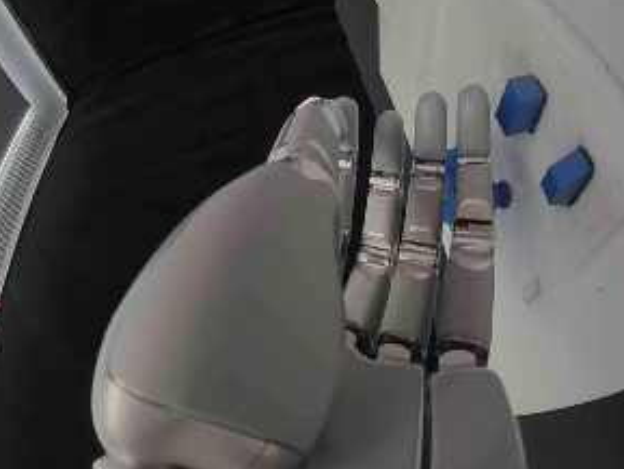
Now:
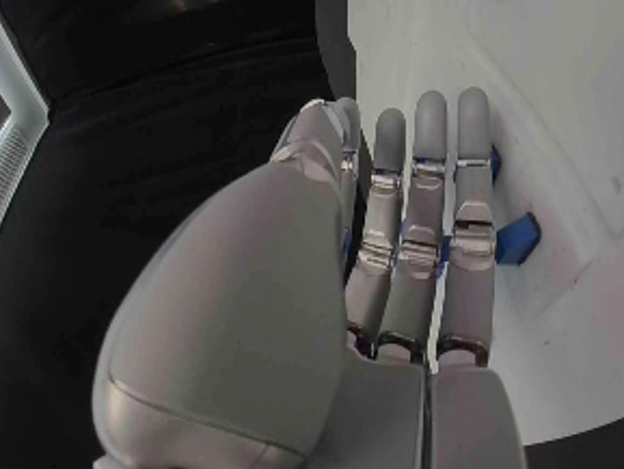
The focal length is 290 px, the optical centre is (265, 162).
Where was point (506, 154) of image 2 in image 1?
[551, 87]
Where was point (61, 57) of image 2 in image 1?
[76, 47]
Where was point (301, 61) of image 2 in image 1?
[318, 31]
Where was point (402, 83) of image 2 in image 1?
[430, 33]
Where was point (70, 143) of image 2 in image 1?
[90, 131]
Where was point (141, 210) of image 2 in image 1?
[164, 190]
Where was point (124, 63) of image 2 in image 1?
[139, 47]
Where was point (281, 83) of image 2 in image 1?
[300, 53]
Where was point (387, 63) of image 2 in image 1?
[414, 12]
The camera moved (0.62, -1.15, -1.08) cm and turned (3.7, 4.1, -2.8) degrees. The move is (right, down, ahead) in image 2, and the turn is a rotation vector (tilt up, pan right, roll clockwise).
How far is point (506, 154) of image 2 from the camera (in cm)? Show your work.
Match in image 1: (551, 87)
Lens distortion: too large to triangulate
Depth ≈ 10.8 cm
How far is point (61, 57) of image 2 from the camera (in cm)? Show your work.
Match in image 1: (76, 47)
Lens distortion: too large to triangulate
Depth ≈ 120.9 cm
